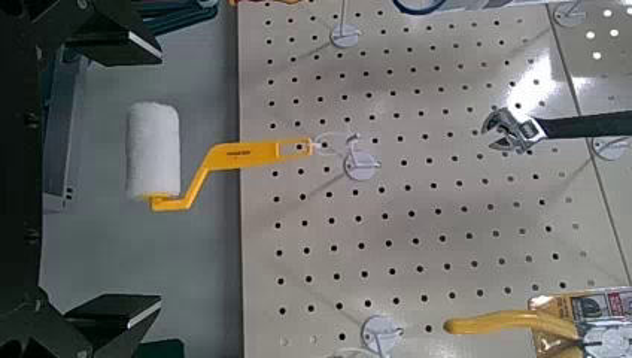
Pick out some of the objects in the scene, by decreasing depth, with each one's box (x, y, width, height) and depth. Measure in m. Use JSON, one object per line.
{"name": "white pegboard hook", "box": [329, 0, 33, 48], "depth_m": 0.405}
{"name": "white pegboard hook", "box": [313, 125, 69, 57], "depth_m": 0.362}
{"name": "white pegboard hook", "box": [589, 136, 43, 25], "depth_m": 0.360}
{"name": "white pegboard hook", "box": [361, 315, 43, 43], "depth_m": 0.319}
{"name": "white paint roller", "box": [127, 103, 53, 97], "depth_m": 0.266}
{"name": "yellow handled pliers", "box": [444, 310, 188, 48], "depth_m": 0.241}

